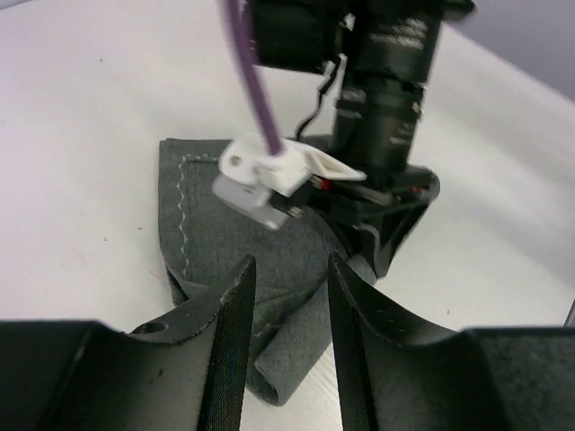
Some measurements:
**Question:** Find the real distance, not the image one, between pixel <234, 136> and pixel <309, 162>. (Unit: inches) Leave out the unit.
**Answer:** 8.6

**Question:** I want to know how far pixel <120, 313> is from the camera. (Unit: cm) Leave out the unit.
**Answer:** 27.4

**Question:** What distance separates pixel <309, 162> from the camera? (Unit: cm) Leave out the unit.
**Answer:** 18.2

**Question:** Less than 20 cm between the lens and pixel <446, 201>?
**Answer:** No.

